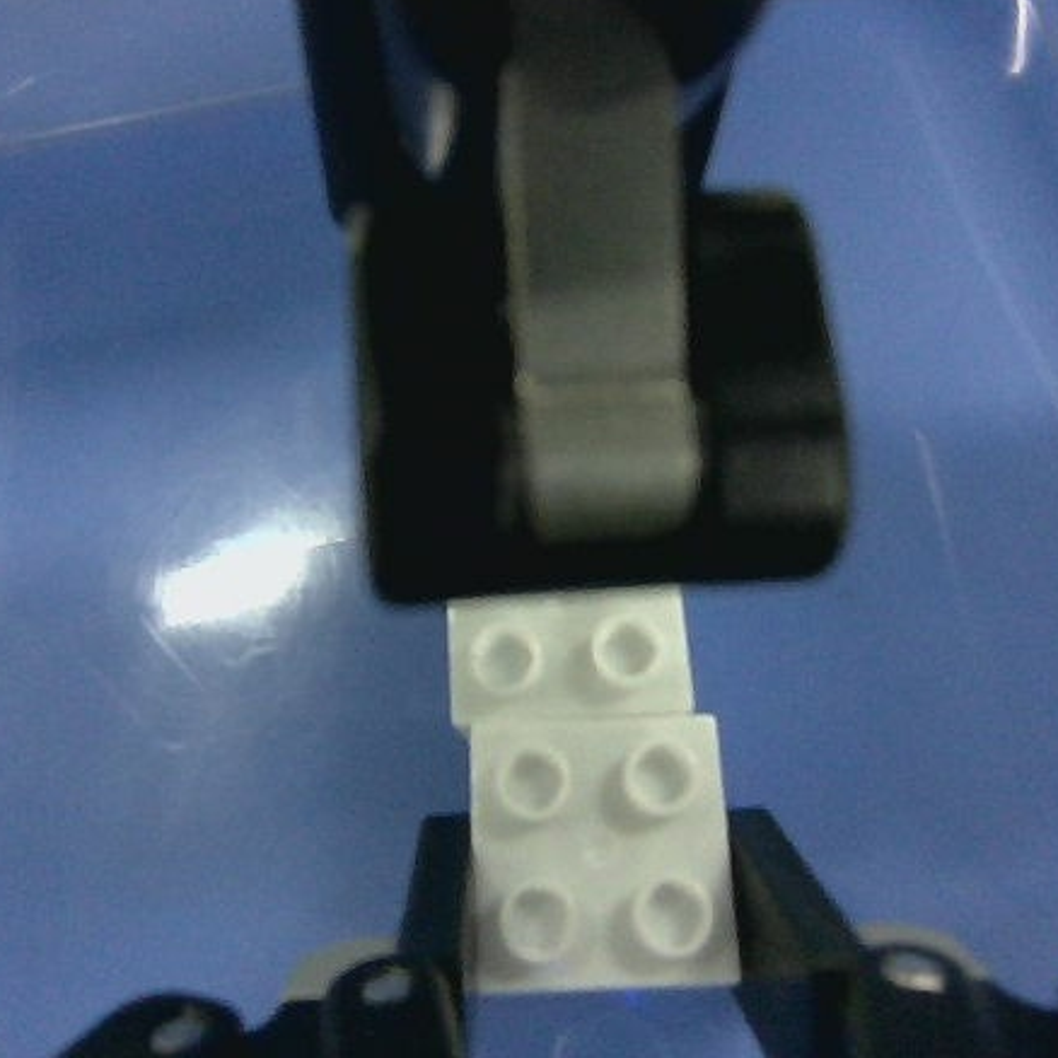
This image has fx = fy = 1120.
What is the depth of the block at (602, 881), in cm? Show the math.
Real span ≈ 3.1 cm
Opposite edges: (598, 720), (606, 986)
Apparent span = √((606 − 598)² + (986 − 720)²) = 266 px
Depth = focal length × real span ÷ apparent span = 1120 × 3.1 ÷ 266 = 13.1 cm
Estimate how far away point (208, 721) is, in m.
0.169
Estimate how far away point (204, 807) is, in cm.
16.4
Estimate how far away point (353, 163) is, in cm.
8.1
